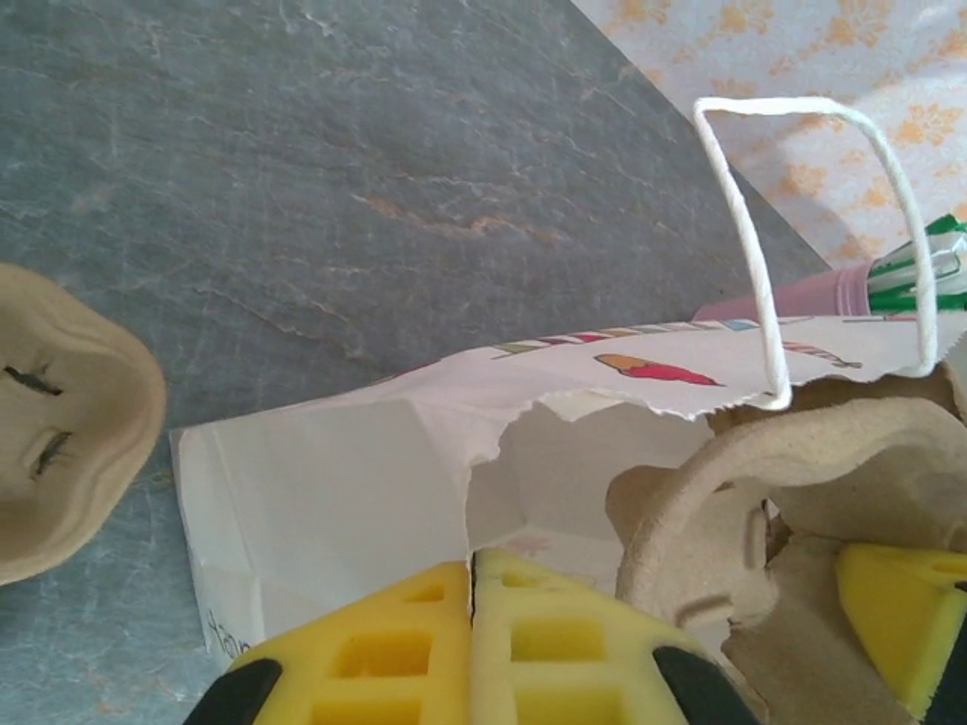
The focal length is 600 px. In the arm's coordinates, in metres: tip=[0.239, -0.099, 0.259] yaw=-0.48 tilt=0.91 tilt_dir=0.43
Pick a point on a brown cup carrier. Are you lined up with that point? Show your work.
Brown cup carrier: pixel (82, 385)
Going straight down, the gripper lands at: (176, 526)
Error right in the picture ~ -0.047 m
Error up in the picture ~ 0.061 m
Picture right, in the arm's axes = (cos(yaw), sin(yaw)) = (cos(-0.48), sin(-0.48)) = (0.887, -0.462)
Picture up, in the arm's axes = (-sin(yaw), cos(yaw)) = (0.462, 0.887)
Move = error right * picture right + error up * picture up = -0.047 * (0.887, -0.462) + 0.061 * (0.462, 0.887) = (-0.014, 0.076) m
New position = tip + move = (0.239, -0.099) + (-0.014, 0.076) = (0.225, -0.023) m
Distance to move = sqrt((-0.014)**2 + 0.076**2) = 0.077 m
Lined up (within 0.02 m)? 0.077 >= 0.02, so no
